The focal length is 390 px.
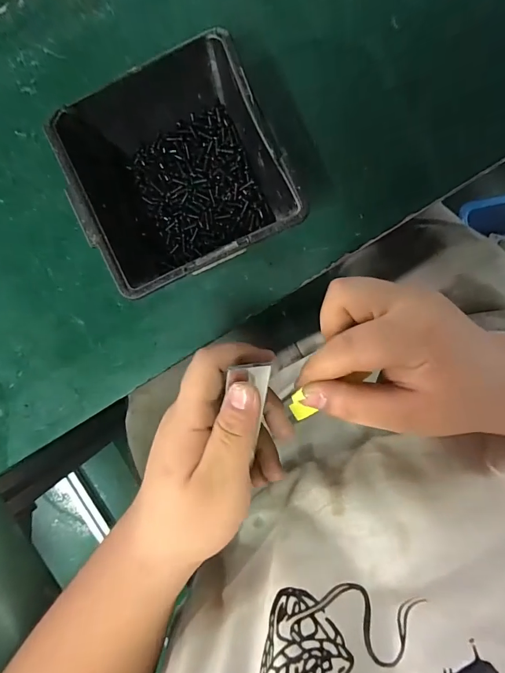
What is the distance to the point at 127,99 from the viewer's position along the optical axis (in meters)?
0.26

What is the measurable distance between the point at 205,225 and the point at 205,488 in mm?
172

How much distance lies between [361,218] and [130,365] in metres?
0.20

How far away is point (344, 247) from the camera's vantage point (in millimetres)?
275

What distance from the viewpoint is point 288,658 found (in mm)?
172

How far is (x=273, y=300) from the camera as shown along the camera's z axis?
0.28 metres

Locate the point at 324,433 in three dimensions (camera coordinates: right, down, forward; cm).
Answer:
(5.5, 7.4, 29.3)

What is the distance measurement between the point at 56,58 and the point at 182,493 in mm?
313

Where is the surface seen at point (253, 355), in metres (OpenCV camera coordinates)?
(0.001, 0.011, 0.224)

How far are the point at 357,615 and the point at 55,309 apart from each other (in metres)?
0.27

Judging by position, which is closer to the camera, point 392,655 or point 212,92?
point 392,655

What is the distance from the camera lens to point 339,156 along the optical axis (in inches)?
10.82

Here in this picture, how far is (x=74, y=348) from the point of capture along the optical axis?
0.28 m

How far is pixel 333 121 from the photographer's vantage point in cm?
27.4

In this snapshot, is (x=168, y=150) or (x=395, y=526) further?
(x=168, y=150)

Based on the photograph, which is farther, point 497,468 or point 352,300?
point 497,468

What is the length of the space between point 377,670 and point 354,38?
370 millimetres

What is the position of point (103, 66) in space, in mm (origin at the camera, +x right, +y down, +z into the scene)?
(-108, -196, 280)

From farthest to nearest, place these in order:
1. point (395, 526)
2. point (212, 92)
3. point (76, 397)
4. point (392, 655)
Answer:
point (76, 397) > point (212, 92) > point (395, 526) > point (392, 655)

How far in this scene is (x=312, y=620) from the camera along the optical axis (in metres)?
0.19

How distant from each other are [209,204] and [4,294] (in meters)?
0.17

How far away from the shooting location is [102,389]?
0.944 feet

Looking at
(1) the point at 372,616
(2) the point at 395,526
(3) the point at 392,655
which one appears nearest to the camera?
(3) the point at 392,655
